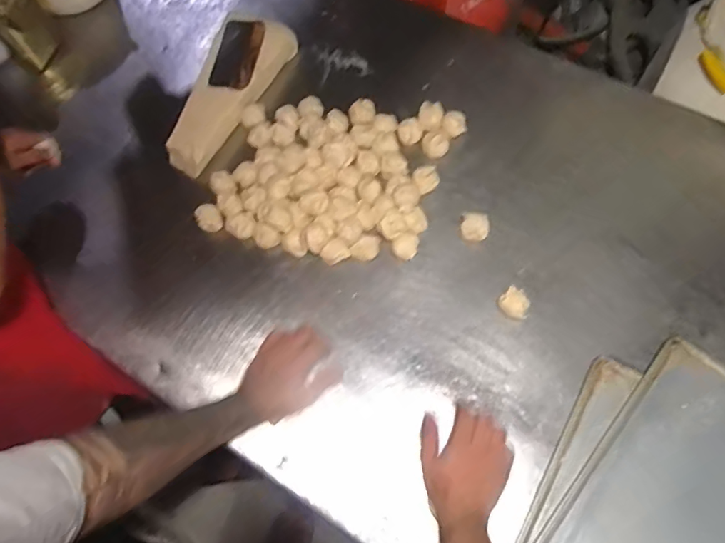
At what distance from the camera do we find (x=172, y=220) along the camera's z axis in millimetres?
921

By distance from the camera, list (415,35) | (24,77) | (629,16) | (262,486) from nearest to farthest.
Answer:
1. (415,35)
2. (24,77)
3. (262,486)
4. (629,16)

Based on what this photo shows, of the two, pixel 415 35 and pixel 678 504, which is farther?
pixel 415 35

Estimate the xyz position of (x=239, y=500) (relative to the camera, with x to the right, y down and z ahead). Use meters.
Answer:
(-0.347, 0.646, 1.400)

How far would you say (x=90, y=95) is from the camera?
37.30 inches

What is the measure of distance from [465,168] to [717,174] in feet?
1.581

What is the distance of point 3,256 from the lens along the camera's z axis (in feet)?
1.754

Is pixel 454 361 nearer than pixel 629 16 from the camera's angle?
Yes

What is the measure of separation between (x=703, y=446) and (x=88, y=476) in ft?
2.315

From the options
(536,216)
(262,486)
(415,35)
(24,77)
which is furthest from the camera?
(262,486)

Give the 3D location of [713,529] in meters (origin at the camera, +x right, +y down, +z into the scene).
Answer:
(0.431, 0.316, 0.609)

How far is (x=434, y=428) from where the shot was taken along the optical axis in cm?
64.9

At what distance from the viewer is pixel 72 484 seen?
16.30 inches

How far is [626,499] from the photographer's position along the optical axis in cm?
62.6

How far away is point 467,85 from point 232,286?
56.4 cm

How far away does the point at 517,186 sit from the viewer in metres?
0.816

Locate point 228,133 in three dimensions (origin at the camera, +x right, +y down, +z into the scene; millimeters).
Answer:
(-237, -245, 882)

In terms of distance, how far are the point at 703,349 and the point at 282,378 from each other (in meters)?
0.576

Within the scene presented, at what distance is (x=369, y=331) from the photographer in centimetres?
73.9

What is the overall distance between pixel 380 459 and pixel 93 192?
69.0cm

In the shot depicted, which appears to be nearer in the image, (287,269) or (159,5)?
(287,269)

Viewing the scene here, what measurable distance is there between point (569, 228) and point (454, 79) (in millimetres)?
353

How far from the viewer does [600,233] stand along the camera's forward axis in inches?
30.07
